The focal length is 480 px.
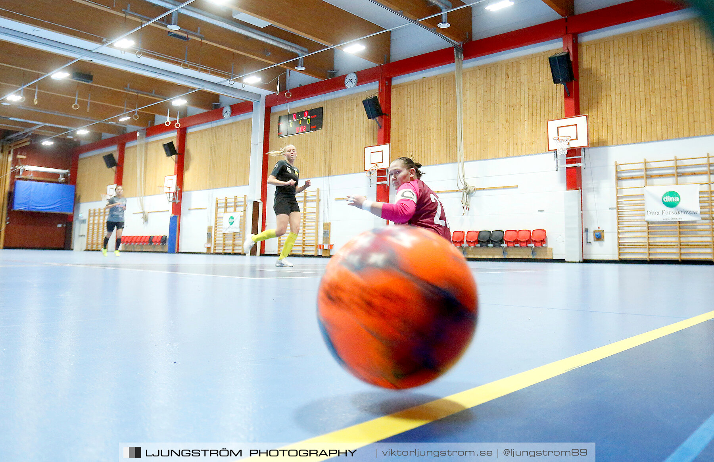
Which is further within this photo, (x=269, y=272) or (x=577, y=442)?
(x=269, y=272)

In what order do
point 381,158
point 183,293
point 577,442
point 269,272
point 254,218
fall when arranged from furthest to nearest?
1. point 254,218
2. point 381,158
3. point 269,272
4. point 183,293
5. point 577,442

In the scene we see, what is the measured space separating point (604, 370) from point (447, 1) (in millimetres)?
12657

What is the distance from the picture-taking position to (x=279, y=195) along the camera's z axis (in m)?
7.35

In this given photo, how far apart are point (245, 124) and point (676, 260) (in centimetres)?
1571

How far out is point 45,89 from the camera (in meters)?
18.7

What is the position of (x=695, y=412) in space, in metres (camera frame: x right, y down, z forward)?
(0.71, 0.38, 1.02)

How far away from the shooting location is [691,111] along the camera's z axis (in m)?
11.2

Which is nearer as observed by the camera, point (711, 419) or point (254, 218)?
point (711, 419)

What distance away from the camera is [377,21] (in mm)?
14594

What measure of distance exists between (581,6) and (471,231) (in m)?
6.52

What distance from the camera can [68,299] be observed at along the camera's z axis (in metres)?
2.99

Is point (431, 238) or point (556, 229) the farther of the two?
point (556, 229)

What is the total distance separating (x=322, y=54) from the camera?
54.4 feet

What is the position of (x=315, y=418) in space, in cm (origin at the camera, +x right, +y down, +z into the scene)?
(-9, 39, 101)

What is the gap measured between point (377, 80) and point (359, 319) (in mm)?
15733

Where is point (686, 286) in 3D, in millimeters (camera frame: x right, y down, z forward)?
(3121, 525, 4566)

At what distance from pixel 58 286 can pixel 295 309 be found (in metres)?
2.31

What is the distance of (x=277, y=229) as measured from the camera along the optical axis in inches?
291

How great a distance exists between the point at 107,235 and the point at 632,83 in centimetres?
1402

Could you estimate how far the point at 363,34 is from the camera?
46.7 feet

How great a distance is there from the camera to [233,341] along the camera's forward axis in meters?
1.80

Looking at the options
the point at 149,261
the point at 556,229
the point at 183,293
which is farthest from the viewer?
the point at 556,229
